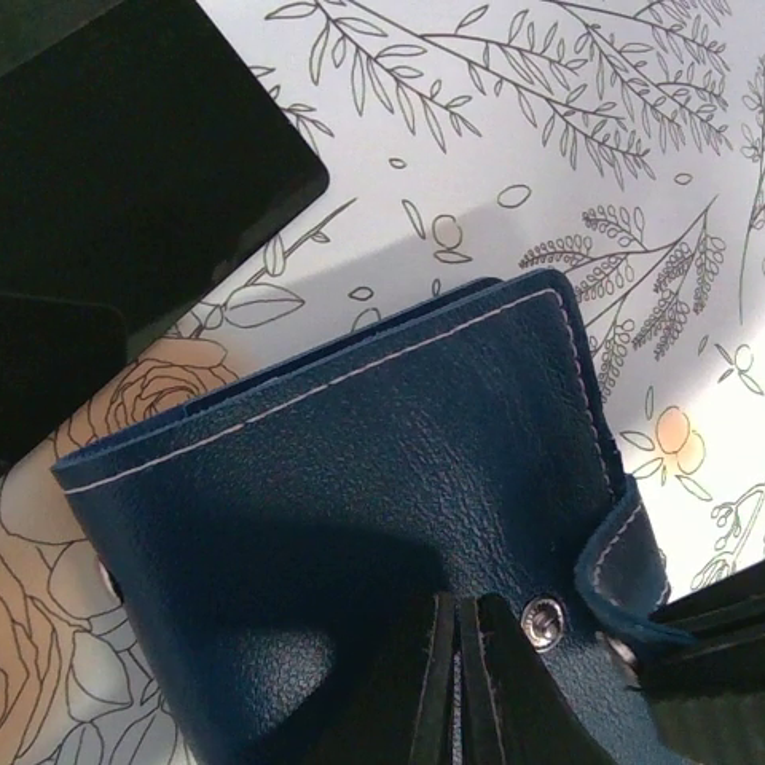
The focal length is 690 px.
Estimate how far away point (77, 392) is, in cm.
8.8
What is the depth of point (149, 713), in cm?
9.4
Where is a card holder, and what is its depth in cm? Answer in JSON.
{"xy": [405, 431], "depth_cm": 9.6}
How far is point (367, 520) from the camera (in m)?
0.093
